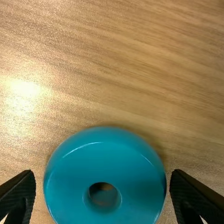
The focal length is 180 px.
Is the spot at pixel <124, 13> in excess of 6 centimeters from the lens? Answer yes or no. yes
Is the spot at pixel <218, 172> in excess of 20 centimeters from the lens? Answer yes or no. no
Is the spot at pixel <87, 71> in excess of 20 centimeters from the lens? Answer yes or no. no
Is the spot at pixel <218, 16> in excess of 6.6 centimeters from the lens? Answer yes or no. yes
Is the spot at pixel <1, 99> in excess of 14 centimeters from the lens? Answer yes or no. no
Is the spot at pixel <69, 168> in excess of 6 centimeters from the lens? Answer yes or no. yes
